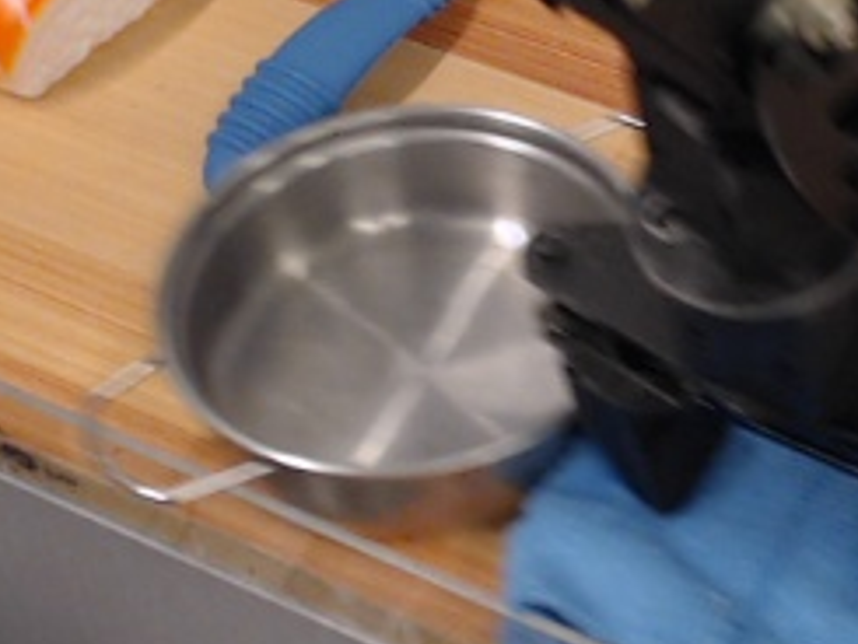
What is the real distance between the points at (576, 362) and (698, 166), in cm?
8.8
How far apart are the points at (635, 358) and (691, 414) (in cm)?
3.2
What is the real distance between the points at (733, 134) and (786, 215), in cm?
1.8
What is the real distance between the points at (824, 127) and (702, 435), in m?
0.16
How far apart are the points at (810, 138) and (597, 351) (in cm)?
11.6
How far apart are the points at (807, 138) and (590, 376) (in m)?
0.12
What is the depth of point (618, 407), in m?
0.38
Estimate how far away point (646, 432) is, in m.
0.39
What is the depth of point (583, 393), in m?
0.39
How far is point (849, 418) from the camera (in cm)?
35.4
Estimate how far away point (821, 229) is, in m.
0.31
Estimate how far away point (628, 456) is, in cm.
39.9
